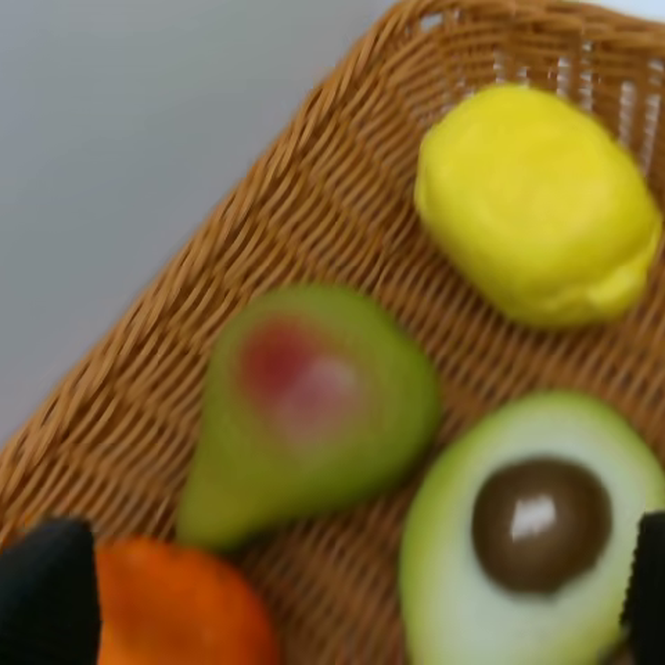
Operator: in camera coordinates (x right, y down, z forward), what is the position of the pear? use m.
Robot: (-0.009, 0.018, 0.209)
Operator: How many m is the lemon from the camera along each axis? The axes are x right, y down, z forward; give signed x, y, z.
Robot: (0.051, -0.035, 0.223)
